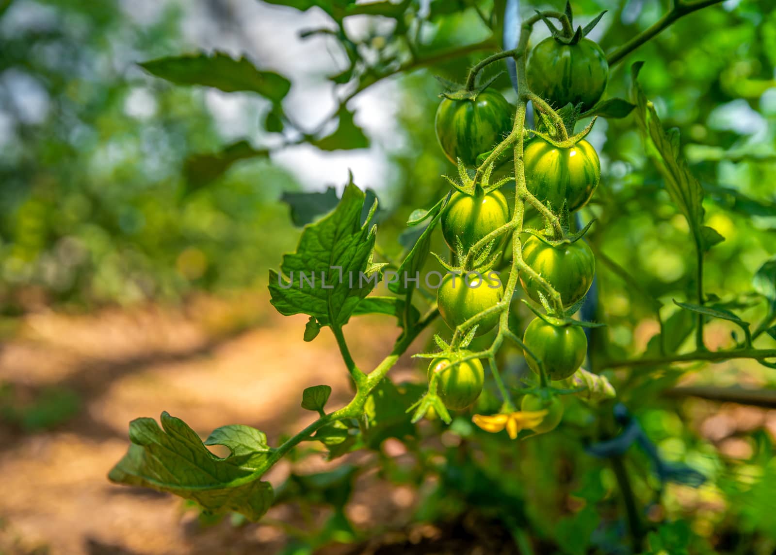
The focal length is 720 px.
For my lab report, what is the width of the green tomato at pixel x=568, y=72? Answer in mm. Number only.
30
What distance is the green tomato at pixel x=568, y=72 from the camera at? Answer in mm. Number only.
263
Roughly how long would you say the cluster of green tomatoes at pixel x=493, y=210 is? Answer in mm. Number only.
133
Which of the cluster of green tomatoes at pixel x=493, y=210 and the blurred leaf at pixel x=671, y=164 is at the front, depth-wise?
cluster of green tomatoes
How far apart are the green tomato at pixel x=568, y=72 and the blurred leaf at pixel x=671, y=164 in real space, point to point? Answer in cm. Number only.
6.0
